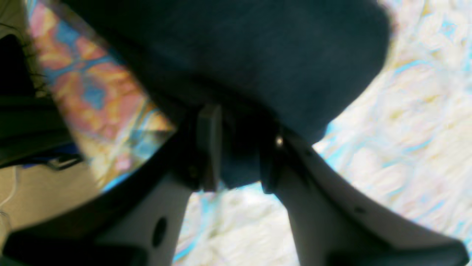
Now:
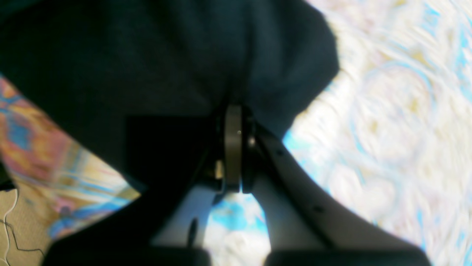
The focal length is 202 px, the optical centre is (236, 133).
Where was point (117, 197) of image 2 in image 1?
hidden
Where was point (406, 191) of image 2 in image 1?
[419, 173]
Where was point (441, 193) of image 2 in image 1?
[449, 177]
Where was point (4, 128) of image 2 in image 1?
[78, 87]
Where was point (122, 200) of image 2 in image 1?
hidden
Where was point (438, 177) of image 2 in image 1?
[447, 163]
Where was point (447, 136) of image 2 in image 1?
[456, 126]
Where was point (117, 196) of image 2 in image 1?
hidden
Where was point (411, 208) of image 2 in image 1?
[423, 190]
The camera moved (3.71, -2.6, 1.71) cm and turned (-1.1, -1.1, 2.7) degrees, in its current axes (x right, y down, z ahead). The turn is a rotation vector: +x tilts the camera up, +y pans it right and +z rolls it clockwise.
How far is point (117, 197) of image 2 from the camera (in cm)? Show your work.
Match in image 1: hidden, so can't triangulate
Estimated depth ≈ 14.1 cm
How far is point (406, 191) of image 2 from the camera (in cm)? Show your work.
Match in image 1: (419, 173)
Lens distortion: small
Without the rotation = (419, 173) rotated by (1.1, 1.1, -2.7) degrees = (427, 161)
Parallax in y = 161 - 191 = -30 px
Pixels from centre = 161 - 133 = 28 px
Depth = (focal length * move down - pixels from centre * move ahead) / parallax = (202 * (-2.6) - 28 * 1.71) / (-30) = (-525.2 - 47.88) / (-30) = -573.08 / (-30) = 19.1 cm
